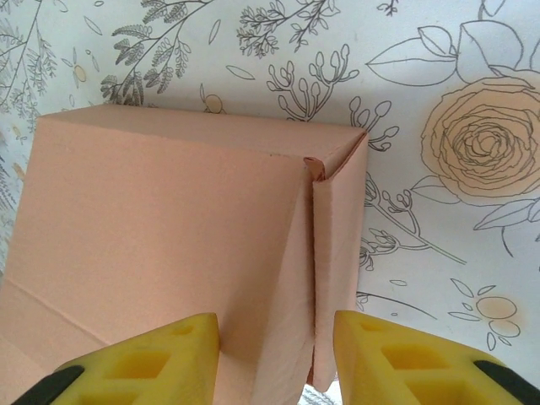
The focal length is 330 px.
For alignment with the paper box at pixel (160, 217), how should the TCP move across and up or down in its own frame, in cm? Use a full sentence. It's 3.8 cm left and 2.1 cm up in the gripper's frame.
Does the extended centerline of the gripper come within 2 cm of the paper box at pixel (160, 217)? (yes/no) no
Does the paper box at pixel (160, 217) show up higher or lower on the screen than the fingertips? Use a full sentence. The paper box at pixel (160, 217) is higher in the picture.
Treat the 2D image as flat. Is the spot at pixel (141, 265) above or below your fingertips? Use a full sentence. In the 2D image, the spot at pixel (141, 265) is above the fingertips.
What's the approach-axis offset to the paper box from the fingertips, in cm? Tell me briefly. Close to 2.7 cm.
